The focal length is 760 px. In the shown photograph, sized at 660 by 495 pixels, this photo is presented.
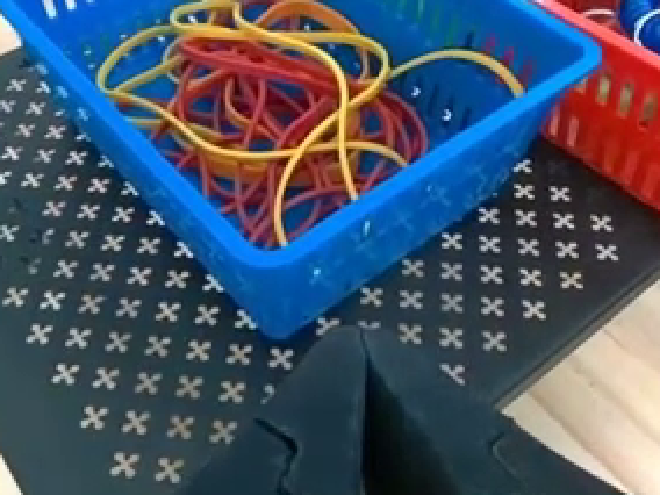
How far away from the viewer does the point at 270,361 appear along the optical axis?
7.95 inches

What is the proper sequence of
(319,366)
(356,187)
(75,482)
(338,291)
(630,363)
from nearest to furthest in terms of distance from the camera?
1. (319,366)
2. (75,482)
3. (338,291)
4. (356,187)
5. (630,363)

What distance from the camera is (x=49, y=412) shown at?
0.632 ft

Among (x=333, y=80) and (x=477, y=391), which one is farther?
(x=333, y=80)

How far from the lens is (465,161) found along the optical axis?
0.186m

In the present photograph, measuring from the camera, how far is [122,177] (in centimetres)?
24.3

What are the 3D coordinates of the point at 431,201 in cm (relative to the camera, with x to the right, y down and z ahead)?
(2.5, -1.2, 19.2)

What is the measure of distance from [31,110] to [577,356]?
26.3cm

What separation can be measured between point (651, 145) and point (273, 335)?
0.117 m

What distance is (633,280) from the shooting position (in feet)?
0.717

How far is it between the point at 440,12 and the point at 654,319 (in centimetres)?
21.9

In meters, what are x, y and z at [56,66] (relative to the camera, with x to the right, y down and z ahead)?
(-0.070, -0.046, 0.188)

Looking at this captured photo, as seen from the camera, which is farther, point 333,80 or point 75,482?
point 333,80

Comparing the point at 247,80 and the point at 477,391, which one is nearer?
the point at 477,391

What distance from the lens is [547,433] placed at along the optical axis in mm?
336

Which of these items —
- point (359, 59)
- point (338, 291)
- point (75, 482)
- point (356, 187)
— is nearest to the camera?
point (75, 482)

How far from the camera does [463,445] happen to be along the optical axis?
2.79 inches

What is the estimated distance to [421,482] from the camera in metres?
0.072

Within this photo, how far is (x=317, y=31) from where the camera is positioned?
0.882 ft

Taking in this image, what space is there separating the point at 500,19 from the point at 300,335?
103 mm

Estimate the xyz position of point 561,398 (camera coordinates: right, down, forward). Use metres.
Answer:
(0.104, 0.068, 0.347)

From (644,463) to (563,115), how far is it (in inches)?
6.86

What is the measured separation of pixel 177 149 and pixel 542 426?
0.672 ft
